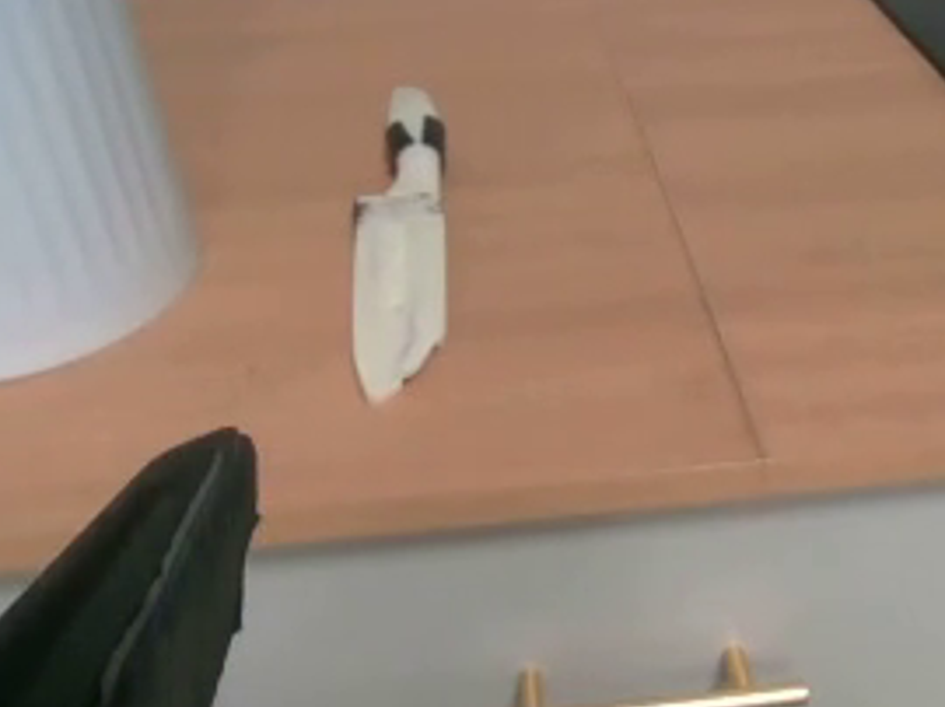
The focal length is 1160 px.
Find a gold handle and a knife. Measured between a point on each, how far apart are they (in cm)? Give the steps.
Gold handle: at (635, 705), depth ≈ 43.0 cm
Knife: at (400, 264), depth ≈ 43.3 cm
Gap in the image plane ≈ 18.6 cm
Depth gap = 43.3 - 43.0 = 0.3 cm
Straight-line distance = √(gap in the image plane² + depth gap²) = √(18.6² + 0.3²) = 18.6 cm
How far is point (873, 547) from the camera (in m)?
0.404
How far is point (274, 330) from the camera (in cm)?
41.9
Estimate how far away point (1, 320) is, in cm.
38.7
